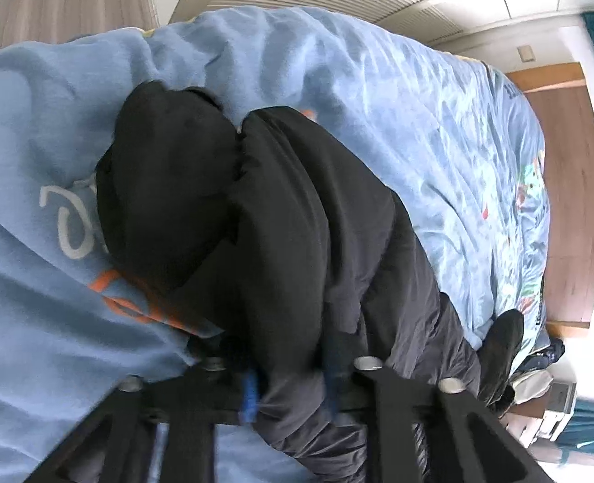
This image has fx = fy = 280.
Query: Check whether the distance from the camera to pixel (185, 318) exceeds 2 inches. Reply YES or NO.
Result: YES
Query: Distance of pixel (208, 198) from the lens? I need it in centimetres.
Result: It's about 10.5 centimetres away.
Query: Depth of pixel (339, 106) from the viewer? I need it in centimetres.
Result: Looks like 21.0 centimetres.
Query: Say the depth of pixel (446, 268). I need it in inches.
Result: I'd say 13.4 inches.
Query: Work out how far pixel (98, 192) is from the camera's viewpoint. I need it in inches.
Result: 4.1 inches or so.
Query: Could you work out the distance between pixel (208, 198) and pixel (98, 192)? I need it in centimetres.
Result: Straight line: 5.9 centimetres.
